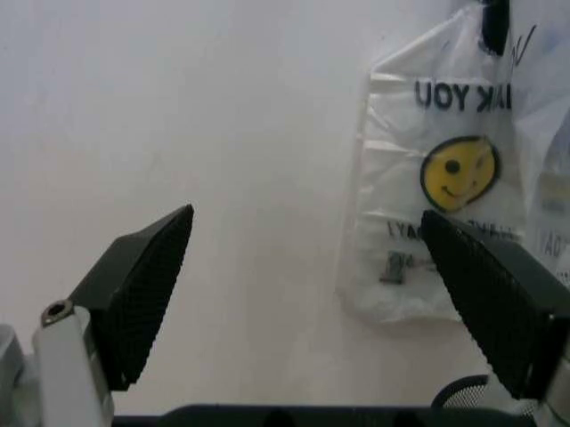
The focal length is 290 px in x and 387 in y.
Of the spot at 361,239 and the spot at 170,257, the lower depth value goes to the spot at 170,257.
Seen from the camera, the spot at 416,326 lies at a depth of 0.505 m.
Measured point to point, the spot at 182,87 and the spot at 416,326 are 0.478 m apart.
The spot at 423,116 sits 0.401 m from the camera.
